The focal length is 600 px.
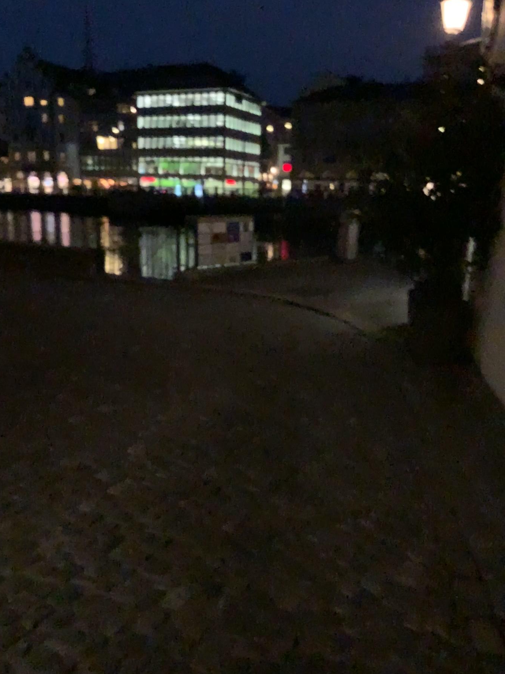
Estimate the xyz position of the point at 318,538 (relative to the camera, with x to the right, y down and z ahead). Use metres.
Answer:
(0.27, 0.82, 2.44)

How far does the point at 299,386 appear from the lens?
4420mm

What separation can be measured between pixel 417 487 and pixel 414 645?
43.8 inches

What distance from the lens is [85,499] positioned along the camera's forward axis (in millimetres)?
2690

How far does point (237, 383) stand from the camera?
175 inches

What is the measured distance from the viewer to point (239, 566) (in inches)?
87.8

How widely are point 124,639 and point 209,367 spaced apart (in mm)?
3091

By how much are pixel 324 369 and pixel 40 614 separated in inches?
128

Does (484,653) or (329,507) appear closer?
(484,653)

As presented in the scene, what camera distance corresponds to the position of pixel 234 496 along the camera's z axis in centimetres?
277

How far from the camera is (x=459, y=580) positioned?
7.20ft

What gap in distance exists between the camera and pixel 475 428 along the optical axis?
360 centimetres

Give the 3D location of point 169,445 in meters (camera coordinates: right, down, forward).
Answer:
(-0.46, 0.60, 3.32)

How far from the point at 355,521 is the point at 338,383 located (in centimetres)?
200

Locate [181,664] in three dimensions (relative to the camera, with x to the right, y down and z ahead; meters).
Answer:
(-0.21, 0.96, 1.76)

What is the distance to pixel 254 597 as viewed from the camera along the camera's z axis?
2061mm

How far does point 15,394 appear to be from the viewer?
160 inches

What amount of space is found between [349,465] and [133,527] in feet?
3.97

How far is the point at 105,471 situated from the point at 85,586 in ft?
3.05
